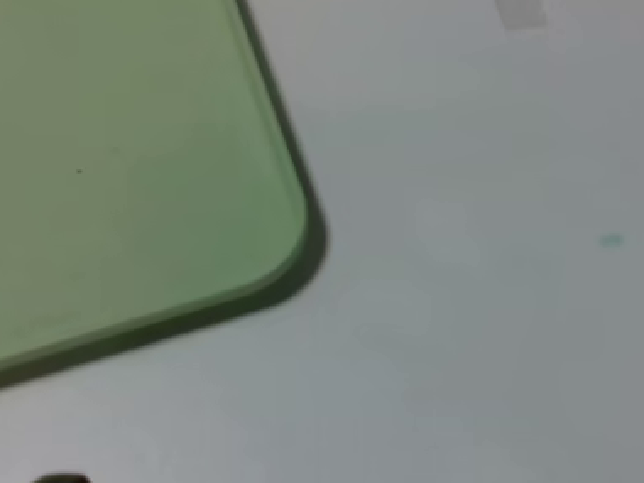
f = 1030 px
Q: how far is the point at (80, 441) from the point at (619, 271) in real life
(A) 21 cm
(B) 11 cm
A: (A)
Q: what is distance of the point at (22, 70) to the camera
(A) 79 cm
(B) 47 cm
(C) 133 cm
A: (B)
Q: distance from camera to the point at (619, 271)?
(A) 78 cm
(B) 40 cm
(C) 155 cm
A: (B)
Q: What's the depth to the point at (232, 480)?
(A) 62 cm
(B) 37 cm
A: (B)
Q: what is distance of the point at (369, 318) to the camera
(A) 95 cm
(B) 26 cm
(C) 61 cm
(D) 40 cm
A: (D)
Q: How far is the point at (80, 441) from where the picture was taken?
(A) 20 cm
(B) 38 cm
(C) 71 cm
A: (B)
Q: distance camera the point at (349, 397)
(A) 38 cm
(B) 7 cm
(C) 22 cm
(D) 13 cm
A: (A)
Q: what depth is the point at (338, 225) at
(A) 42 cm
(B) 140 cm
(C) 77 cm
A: (A)
